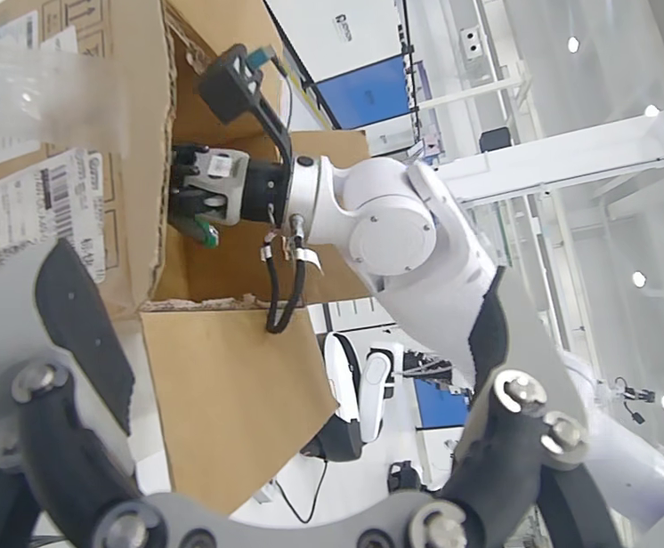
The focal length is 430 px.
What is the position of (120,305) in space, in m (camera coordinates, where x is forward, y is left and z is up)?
(0.214, 0.111, -0.017)

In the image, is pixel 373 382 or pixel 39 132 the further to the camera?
pixel 373 382

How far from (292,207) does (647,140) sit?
17.606 ft

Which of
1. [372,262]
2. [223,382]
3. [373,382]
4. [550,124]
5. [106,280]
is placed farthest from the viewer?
[550,124]

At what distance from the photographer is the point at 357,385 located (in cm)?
256.6

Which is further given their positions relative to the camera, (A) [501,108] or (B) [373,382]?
(A) [501,108]

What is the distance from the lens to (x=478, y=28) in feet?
18.303

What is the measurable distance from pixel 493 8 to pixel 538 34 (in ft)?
2.336

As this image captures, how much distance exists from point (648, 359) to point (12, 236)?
7.080 meters

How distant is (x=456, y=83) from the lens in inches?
227.44

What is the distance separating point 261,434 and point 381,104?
4.491 meters

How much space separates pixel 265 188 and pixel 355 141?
200mm

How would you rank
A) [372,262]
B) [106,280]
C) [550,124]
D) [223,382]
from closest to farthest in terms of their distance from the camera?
1. [106,280]
2. [223,382]
3. [372,262]
4. [550,124]

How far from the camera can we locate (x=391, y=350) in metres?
2.567

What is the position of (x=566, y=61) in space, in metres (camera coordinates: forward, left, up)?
(5.494, -2.998, 2.719)

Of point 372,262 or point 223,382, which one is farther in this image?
point 372,262

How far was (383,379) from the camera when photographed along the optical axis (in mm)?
2413

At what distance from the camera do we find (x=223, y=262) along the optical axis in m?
0.514

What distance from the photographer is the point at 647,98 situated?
462.3 centimetres

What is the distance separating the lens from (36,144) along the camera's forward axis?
237 mm

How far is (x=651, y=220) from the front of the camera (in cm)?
531.9

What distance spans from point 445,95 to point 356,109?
2056 millimetres

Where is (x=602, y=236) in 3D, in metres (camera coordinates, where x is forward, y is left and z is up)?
(6.136, -3.712, 0.526)
